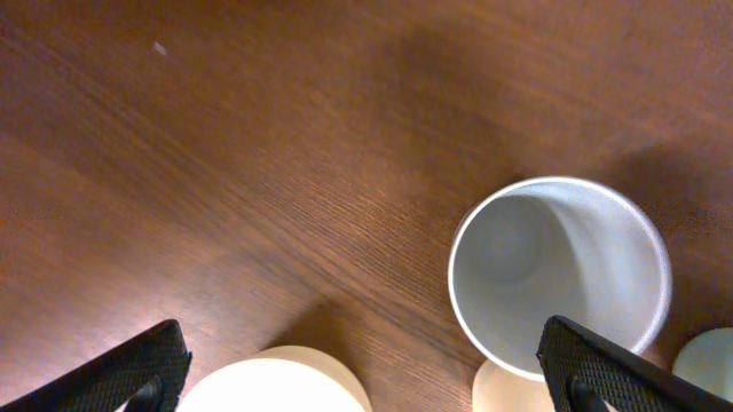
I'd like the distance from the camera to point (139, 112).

Somewhere near 250 mm.

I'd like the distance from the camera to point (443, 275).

Somewhere near 227 mm.

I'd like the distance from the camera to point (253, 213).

Somewhere near 242 mm.

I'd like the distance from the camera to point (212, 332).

Somewhere near 250 mm.

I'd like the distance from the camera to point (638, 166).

Somewhere near 208 mm.

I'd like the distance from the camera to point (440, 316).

Somewhere near 228 mm.

